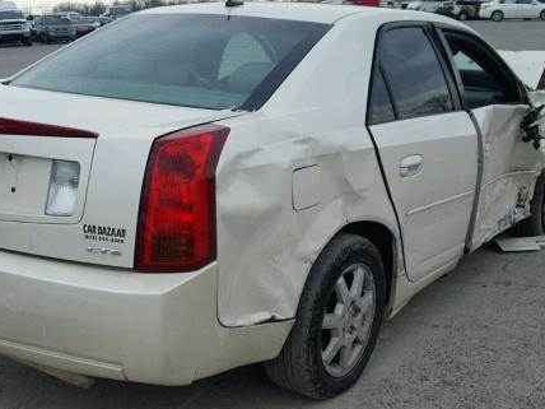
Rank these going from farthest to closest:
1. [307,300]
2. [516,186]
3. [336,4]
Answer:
[516,186] → [336,4] → [307,300]

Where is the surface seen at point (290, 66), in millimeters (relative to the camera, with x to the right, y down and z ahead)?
(73, -547, 3244)

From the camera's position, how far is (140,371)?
8.55 feet

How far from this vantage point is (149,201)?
2562 millimetres

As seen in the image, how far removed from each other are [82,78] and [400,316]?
210 cm

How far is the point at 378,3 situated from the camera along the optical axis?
188 inches

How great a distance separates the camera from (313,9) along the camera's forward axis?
12.5ft

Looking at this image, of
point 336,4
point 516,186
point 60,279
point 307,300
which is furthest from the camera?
point 516,186

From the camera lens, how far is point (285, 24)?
3.59 meters

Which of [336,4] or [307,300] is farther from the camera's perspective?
[336,4]

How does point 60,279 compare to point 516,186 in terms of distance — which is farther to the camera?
point 516,186

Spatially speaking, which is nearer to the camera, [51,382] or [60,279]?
[60,279]

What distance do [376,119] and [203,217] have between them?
3.85ft

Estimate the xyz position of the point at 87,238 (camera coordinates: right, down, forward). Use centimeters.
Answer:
(-61, 11, 261)

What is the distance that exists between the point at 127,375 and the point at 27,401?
0.97 meters

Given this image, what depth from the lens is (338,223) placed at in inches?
124

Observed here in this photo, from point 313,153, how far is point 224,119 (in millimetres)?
378

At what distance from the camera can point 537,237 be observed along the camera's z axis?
222 inches

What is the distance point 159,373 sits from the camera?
2.61m

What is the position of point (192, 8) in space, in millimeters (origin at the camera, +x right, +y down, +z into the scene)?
(-399, -978, 4065)

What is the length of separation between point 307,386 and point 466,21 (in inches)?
1992

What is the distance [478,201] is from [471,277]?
0.82m

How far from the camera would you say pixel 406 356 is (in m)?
3.87
